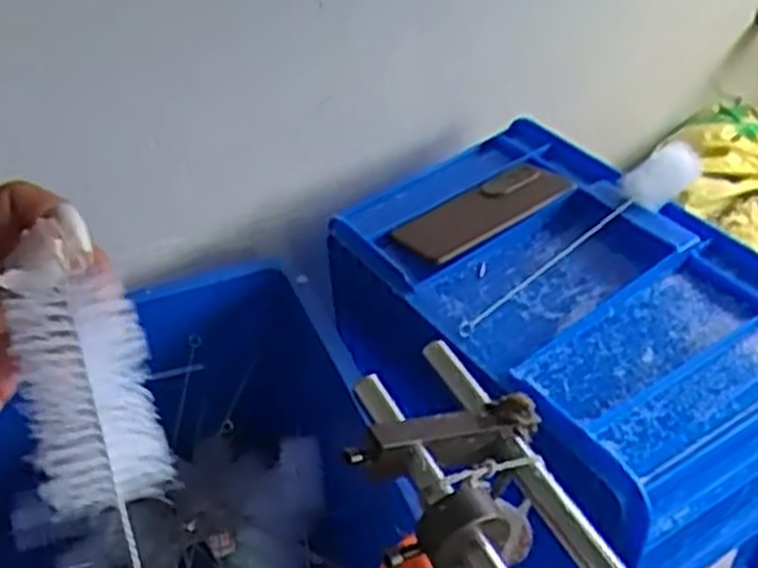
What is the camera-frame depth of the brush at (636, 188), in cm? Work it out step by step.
Edges: (463, 336), (695, 150)
True span across the line of sight ~ 26.1 cm
Span in the image = sqrt((695 - 463)**2 + (336 - 150)**2) = 297 px
Focal length ~ 890 px
Depth = focal length * true span / span in the image = 890 * 26.1 / 297 = 78.2 cm
